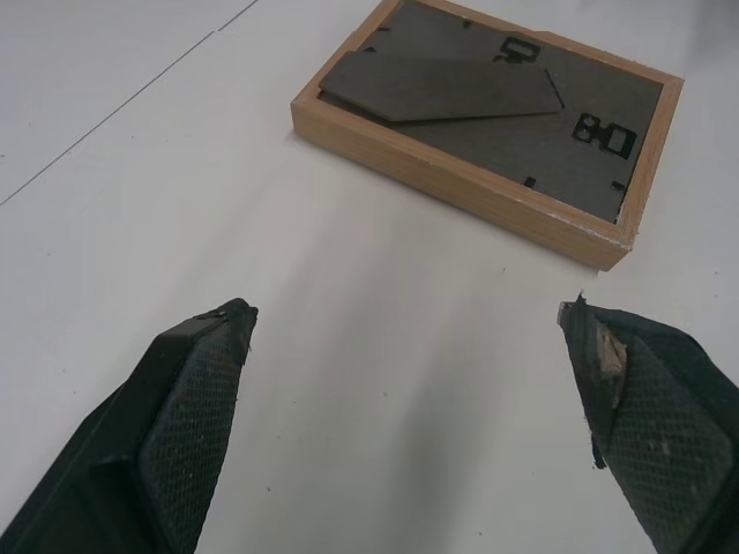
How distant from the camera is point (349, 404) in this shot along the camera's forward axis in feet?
0.578

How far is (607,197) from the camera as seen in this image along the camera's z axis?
0.192 meters

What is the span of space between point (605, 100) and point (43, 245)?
10.66 inches

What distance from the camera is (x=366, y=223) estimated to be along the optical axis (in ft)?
0.701

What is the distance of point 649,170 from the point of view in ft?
0.649

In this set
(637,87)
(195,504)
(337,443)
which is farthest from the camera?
(637,87)

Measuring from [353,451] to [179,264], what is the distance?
0.111 meters

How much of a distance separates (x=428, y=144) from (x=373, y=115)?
0.102 feet

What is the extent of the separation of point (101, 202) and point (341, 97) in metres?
0.125

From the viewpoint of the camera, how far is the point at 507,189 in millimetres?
193

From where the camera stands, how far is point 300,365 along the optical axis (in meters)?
0.183

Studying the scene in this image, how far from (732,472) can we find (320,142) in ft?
0.688

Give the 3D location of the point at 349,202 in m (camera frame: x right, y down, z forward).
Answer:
(-0.010, -0.036, 0.218)

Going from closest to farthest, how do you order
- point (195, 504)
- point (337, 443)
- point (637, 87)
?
point (195, 504), point (337, 443), point (637, 87)

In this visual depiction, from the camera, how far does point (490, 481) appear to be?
16.4 cm

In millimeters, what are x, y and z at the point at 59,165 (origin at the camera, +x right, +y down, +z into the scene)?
(-155, -56, 224)

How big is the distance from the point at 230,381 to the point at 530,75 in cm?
20.4

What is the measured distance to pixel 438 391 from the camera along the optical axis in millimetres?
180

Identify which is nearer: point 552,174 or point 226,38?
point 552,174

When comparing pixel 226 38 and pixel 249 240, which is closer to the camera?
pixel 249 240

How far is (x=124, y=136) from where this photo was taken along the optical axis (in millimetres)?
234

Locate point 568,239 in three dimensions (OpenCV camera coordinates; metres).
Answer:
(0.085, -0.017, 0.195)
